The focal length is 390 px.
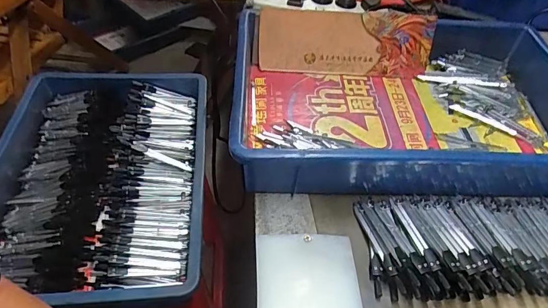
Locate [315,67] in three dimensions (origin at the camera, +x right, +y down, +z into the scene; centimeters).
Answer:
(5.9, -12.1, 56.4)

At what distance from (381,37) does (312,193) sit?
250 millimetres

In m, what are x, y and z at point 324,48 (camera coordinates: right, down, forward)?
(0.070, -0.141, 0.542)

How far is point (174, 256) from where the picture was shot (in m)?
0.53

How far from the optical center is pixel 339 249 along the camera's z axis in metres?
0.37

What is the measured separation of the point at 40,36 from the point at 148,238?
0.84 m

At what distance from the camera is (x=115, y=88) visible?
0.69 metres

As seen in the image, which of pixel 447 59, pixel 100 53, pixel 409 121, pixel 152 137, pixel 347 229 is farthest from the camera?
pixel 100 53

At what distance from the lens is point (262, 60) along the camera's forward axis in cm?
55.7

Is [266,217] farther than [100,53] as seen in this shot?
No

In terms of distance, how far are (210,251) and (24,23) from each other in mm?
710

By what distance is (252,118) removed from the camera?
0.50 meters

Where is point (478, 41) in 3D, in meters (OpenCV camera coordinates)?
(0.291, -0.159, 0.558)

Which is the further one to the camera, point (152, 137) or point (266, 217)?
point (152, 137)

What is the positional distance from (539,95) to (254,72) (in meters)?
0.38

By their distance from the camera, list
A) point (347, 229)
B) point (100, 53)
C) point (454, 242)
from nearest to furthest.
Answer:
point (454, 242) → point (347, 229) → point (100, 53)

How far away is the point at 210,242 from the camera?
3.620 feet

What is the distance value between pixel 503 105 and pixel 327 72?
0.24 m

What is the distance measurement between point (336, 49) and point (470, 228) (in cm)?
29.4

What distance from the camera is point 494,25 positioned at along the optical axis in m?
0.54

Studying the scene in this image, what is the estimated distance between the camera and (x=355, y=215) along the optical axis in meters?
0.41

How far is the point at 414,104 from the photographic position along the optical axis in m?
0.53

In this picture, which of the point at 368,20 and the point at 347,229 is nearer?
the point at 347,229
